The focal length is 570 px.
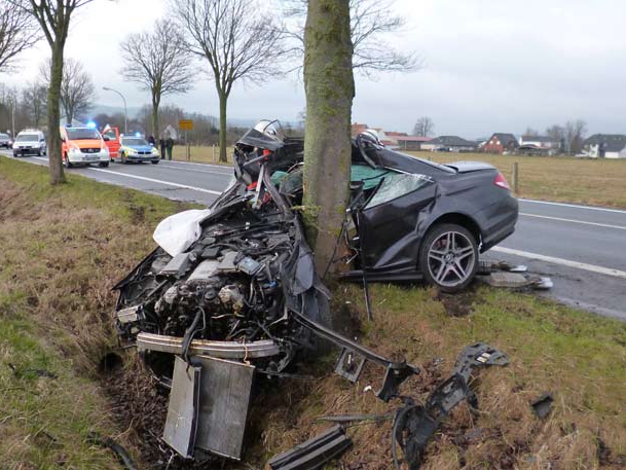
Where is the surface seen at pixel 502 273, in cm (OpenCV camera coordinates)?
(192, 39, 569)

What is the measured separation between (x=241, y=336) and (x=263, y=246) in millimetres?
922

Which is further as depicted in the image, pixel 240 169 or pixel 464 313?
pixel 240 169

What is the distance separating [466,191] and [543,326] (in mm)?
1591

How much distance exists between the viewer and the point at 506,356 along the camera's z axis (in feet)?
12.1

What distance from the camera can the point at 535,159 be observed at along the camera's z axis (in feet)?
202

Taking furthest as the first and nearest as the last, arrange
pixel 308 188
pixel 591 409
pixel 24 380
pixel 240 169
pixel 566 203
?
1. pixel 566 203
2. pixel 240 169
3. pixel 308 188
4. pixel 24 380
5. pixel 591 409

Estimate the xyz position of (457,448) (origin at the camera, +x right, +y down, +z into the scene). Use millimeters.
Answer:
(804, 1184, 3107)

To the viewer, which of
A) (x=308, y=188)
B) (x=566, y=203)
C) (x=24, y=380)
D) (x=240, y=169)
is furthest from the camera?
(x=566, y=203)

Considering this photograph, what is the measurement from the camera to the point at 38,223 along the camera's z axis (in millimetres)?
9393

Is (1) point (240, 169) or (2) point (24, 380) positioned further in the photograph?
(1) point (240, 169)

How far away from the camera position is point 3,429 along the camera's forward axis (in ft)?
11.0

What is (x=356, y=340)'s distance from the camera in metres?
4.38

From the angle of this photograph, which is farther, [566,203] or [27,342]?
[566,203]

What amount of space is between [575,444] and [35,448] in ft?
9.77

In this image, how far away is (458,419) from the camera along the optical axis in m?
3.29

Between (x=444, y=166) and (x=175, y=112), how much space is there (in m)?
77.0

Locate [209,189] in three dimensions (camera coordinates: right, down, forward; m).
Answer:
(-2.72, -1.19, 14.96)

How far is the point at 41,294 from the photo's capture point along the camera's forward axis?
6005mm

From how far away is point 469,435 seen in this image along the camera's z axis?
10.4 ft

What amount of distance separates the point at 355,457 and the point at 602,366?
1670 mm

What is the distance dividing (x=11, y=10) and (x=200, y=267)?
2431 cm

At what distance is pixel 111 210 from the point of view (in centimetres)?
999
